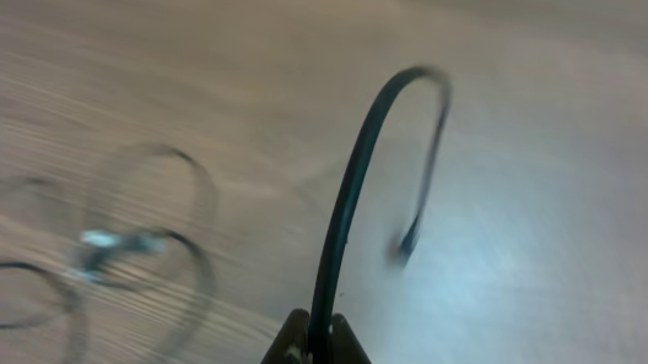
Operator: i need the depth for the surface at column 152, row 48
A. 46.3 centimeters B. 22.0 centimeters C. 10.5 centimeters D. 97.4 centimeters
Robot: A.
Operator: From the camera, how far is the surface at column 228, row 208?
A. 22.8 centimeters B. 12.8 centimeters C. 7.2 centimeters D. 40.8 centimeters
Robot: D.
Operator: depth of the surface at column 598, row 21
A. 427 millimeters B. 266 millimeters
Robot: A.
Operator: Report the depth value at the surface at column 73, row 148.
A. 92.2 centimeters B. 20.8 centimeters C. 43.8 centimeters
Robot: C.
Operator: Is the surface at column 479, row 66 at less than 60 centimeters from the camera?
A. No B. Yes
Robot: B.
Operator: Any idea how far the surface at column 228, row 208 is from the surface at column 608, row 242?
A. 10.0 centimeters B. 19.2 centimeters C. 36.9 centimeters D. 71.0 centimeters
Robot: C.
